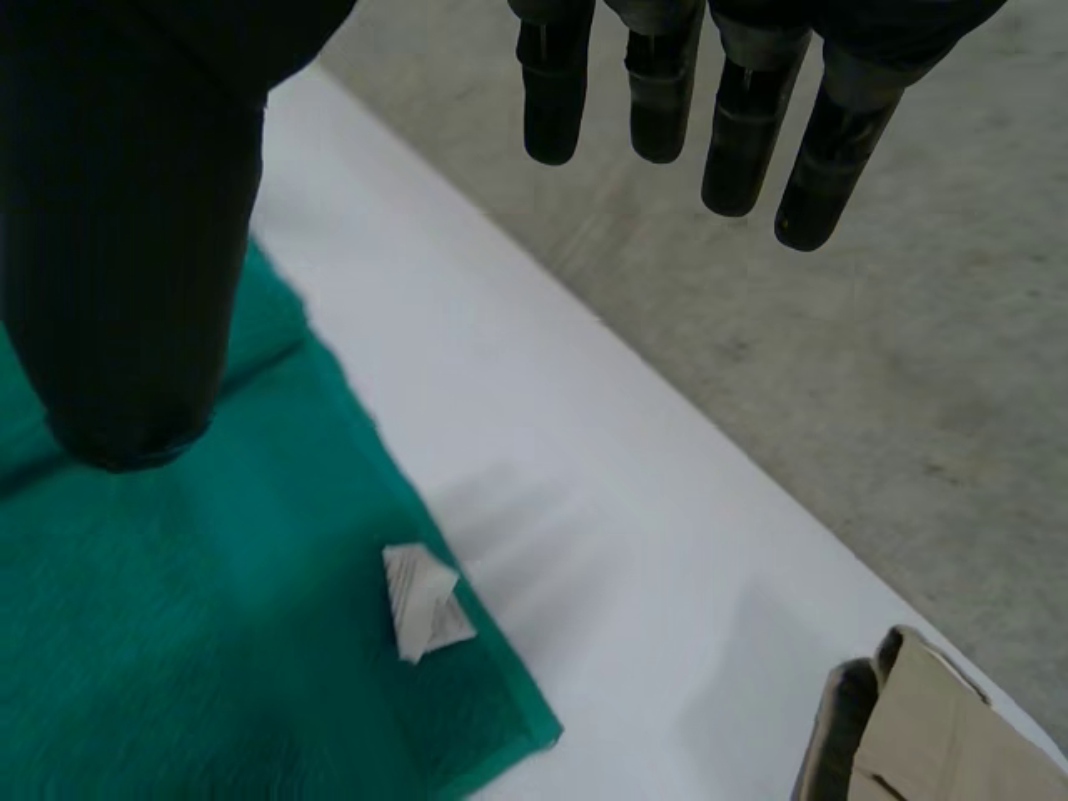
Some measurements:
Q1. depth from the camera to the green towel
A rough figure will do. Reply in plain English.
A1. I'd say 212 millimeters.

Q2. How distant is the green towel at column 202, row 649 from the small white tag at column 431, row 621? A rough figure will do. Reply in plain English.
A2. Around 89 millimeters.

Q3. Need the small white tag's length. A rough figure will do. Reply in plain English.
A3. I'd say 47 millimeters.

